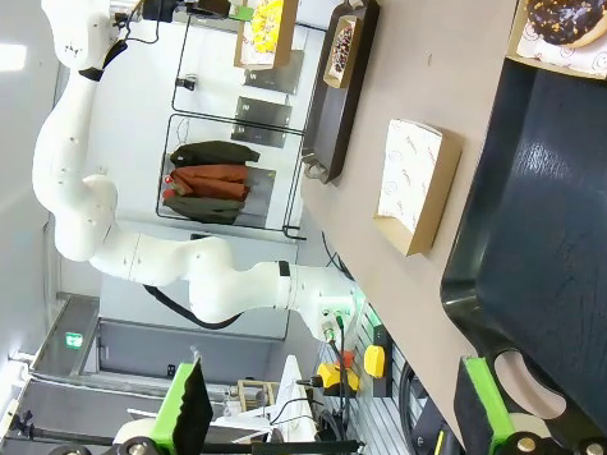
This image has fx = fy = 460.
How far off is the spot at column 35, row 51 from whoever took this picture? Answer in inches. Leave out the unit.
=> 106.8
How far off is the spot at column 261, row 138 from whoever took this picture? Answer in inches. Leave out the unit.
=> 168.0
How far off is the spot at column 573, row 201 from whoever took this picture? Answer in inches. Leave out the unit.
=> 12.1
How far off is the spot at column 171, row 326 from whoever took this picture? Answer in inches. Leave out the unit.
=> 174.4
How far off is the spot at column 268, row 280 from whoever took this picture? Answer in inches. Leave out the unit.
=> 41.9
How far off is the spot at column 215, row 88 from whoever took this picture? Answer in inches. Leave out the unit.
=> 159.4
